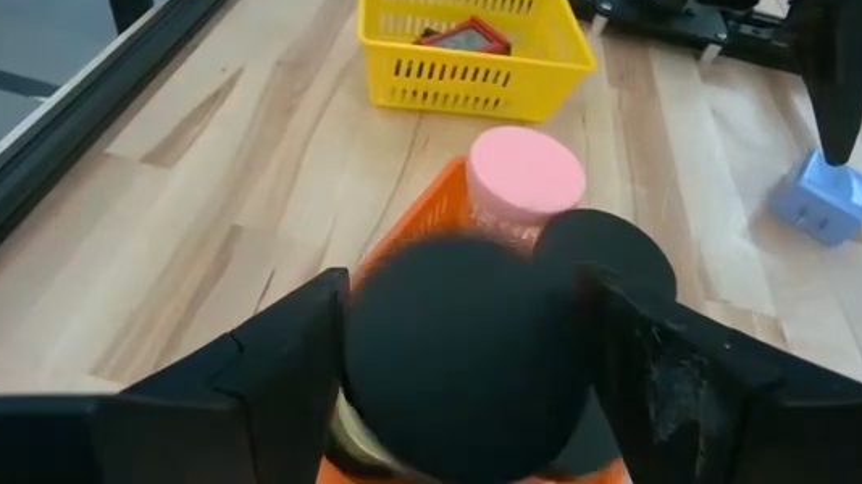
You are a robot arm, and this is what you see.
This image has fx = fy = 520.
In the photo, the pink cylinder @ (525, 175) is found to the right of the gripper.
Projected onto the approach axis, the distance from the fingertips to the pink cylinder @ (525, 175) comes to 8.4cm.
